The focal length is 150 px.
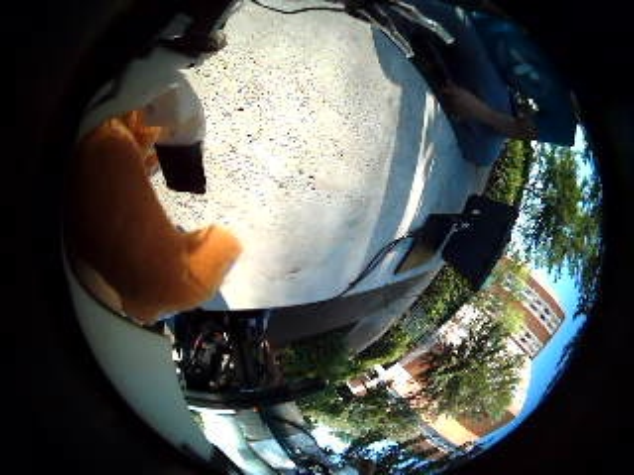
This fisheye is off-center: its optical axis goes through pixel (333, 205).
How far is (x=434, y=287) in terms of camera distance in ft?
11.319

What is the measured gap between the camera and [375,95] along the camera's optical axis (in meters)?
0.180

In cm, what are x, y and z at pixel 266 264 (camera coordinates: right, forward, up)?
(-10.6, 22.9, -7.3)

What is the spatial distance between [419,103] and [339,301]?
5.343 feet

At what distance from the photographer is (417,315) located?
359.3 cm

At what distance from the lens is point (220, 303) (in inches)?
8.76

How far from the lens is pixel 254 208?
18.0 centimetres

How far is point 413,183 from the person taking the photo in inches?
12.21

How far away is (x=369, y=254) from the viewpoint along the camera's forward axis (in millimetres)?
352

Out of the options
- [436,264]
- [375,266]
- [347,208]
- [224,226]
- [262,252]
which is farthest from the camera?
[436,264]

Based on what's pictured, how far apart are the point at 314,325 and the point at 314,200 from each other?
1748 millimetres

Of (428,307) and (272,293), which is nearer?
(272,293)

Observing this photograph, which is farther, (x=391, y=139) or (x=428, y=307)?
(x=428, y=307)

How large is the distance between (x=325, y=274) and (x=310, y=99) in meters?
0.310

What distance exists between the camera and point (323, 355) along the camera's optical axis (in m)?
1.508

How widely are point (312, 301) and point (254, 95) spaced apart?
413 millimetres

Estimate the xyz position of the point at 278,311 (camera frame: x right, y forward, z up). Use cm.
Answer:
(-43.6, 108.0, -76.2)

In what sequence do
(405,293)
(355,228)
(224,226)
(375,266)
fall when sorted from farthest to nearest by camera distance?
(405,293) → (375,266) → (355,228) → (224,226)

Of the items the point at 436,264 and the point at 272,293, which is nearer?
the point at 272,293

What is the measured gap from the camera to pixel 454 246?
69.0 cm

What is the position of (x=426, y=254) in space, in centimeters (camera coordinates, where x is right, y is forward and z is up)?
(40.5, 55.4, -14.5)

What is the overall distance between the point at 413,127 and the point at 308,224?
0.275m

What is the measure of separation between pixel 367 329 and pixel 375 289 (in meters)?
1.679
